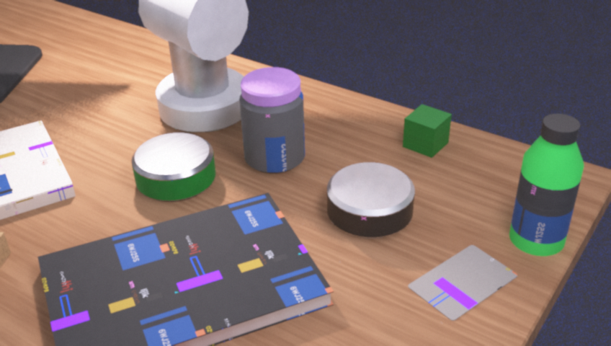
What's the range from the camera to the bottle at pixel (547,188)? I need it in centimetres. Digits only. 62.1
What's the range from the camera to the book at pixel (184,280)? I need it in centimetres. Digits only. 62.6
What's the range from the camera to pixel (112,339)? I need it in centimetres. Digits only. 57.4
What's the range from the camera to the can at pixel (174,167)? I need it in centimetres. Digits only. 73.3
